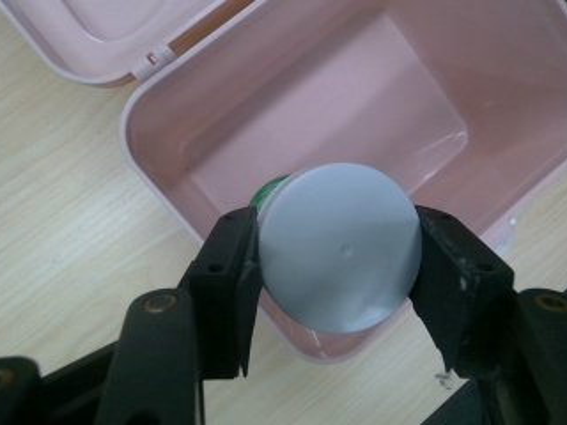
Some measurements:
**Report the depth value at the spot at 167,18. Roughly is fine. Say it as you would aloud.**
Nineteen centimetres

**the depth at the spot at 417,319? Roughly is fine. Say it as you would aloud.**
Thirty-three centimetres

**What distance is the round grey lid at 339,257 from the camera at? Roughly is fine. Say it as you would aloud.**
Nine centimetres

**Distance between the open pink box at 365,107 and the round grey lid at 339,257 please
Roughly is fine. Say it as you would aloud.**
Twenty-five centimetres

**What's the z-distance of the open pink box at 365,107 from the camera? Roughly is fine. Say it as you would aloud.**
Thirty-one centimetres

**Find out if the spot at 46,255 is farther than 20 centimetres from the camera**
Yes

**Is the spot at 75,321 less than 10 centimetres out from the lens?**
No

